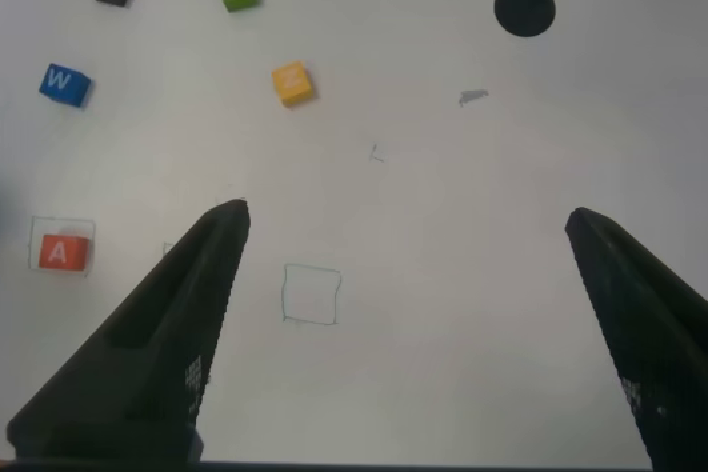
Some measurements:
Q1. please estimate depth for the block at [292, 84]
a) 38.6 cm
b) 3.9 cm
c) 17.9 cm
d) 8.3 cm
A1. a

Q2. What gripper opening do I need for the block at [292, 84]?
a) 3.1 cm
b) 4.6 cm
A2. a

